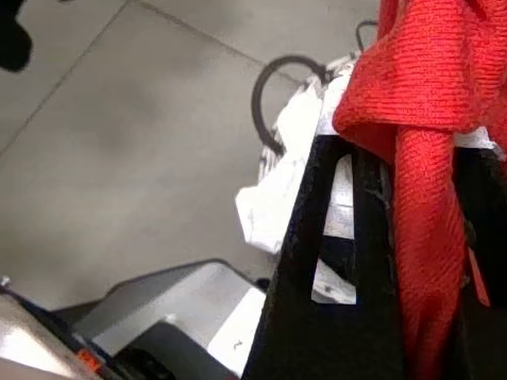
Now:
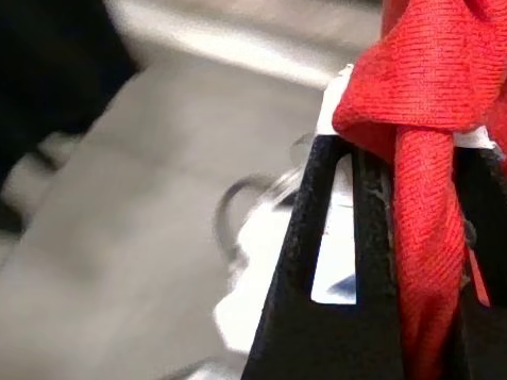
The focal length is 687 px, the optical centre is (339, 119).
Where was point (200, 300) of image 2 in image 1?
[222, 196]
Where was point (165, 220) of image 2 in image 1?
[202, 103]
